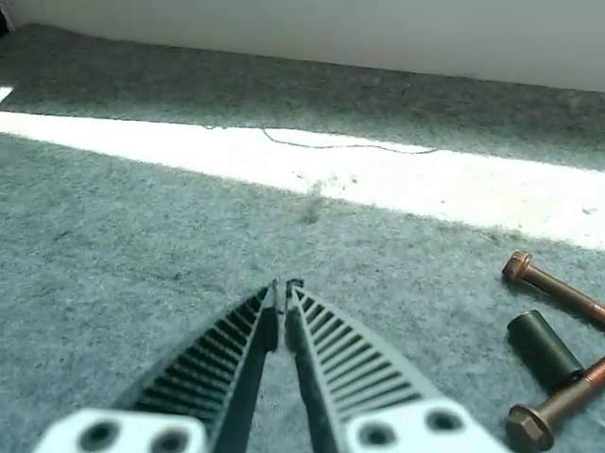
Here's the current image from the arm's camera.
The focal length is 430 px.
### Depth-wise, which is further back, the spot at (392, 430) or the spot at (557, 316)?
spot at (557, 316)

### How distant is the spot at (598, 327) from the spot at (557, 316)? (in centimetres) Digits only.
2.1

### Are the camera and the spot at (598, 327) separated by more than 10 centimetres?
yes

